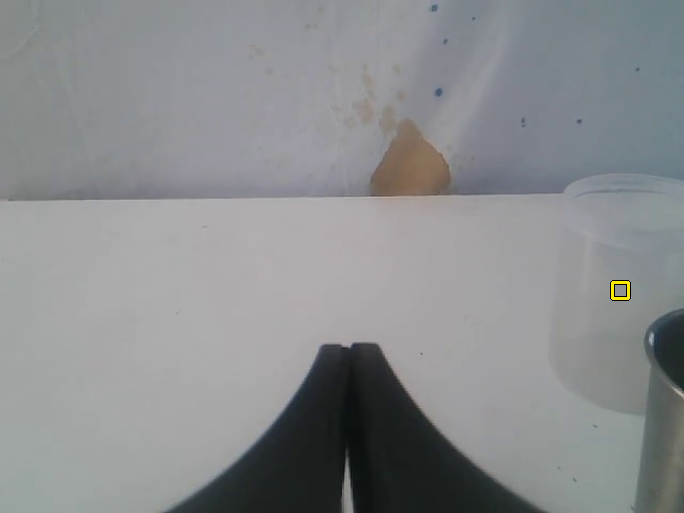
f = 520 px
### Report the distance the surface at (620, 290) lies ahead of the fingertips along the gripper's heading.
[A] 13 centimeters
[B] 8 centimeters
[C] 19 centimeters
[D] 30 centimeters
[C]

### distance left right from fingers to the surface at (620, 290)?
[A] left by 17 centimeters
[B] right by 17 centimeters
[B]

